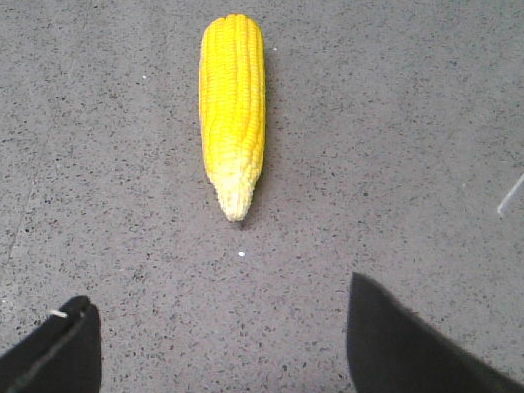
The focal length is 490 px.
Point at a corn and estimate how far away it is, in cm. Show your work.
Location: (233, 46)
Edges: (200, 117), (264, 117)
Span in pixels = 264 − 200 = 64 px
Physical span ≈ 4.5 cm
Depth = focal length × physical span ÷ span in pixels = 490 × 4.5 ÷ 64 = 34.5 cm
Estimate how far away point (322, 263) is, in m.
0.317
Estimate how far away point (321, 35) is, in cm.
45.3
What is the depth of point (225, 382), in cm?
27.3
